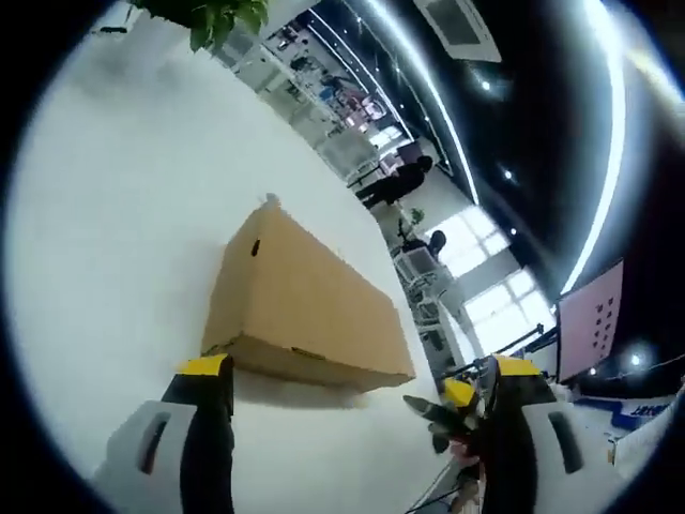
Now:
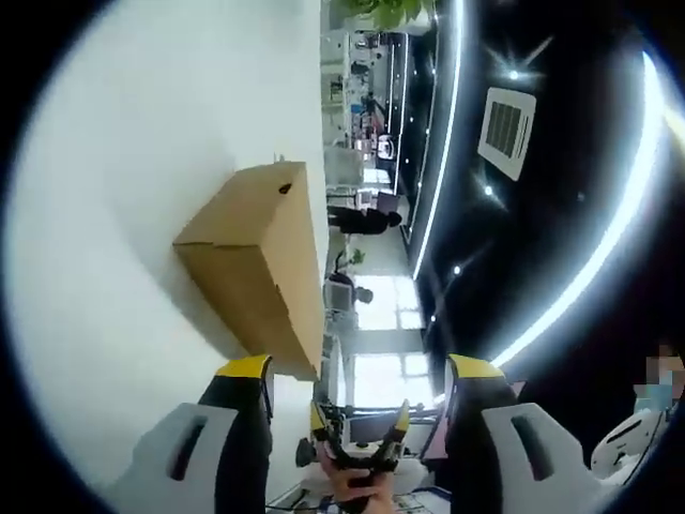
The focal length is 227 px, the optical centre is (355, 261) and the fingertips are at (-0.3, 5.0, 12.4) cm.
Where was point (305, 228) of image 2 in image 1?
[314, 255]
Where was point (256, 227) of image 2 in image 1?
[240, 311]
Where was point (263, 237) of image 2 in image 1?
[247, 319]
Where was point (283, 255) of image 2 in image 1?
[287, 311]
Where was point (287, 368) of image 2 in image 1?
[371, 385]
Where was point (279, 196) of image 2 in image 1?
[253, 260]
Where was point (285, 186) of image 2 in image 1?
[254, 246]
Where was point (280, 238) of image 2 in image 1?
[274, 298]
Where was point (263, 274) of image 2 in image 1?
[275, 345]
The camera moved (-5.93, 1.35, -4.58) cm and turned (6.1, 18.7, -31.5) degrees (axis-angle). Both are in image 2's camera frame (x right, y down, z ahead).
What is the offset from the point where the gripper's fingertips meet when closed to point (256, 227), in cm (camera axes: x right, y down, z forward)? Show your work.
In image 1: (240, 311)
Lens distortion: significant, but it mostly cancels in the depth
Corrected for the turn = (240, 311) rotated by (-6.1, -18.7, 31.5) degrees = (103, 241)
Shift in x = 103 - 256 = -153 px
Pixels from centre = 103 - 355 = -252 px
Depth = (focal length * move right - pixels from centre * move ahead) / shift = (227 * (-5.93) - (-252) * (-4.58)) / (-153) = (-1346.11 - 1154.16) / (-153) = -2500.27 / (-153) = 16.3 cm
Right of the camera: about -7.7 cm
Down from the camera: about -2.6 cm
Offset = (right, down, depth) - fingertips = (-7.7, -2.6, 16.3) - (-0.3, 5.0, 12.4) = (-7.4, -7.6, 3.9) cm
Is that point where the fingertips would close? no
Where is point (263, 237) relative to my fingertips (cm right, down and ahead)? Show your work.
In image 1: (247, 319)
Lens distortion: too large to triangulate
Depth by eye: about 14.6 cm
Right of the camera: about -6.3 cm
Down from the camera: about -1.6 cm
Offset = (right, down, depth) - fingertips = (-6.3, -1.6, 14.6) - (-0.3, 5.0, 12.4) = (-6.0, -6.6, 2.2) cm
Is that point where the fingertips would close? no
